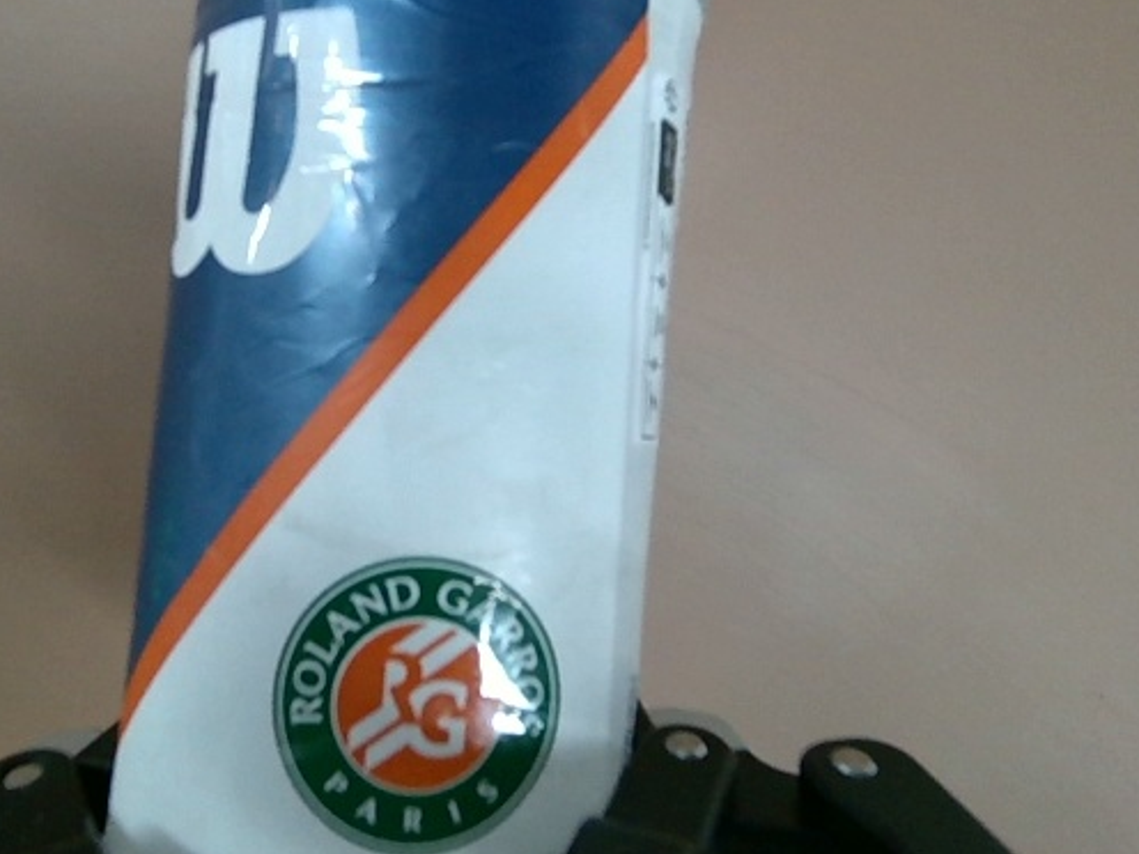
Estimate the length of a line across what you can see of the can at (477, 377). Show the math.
Real size ≈ 6.2 cm
Edge pixels: (165, 345), (659, 396)
Size in pixels = √((659 - 165)² + (396 - 345)²) = 497 px
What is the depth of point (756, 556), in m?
0.341
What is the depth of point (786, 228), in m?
0.333
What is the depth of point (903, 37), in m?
0.327
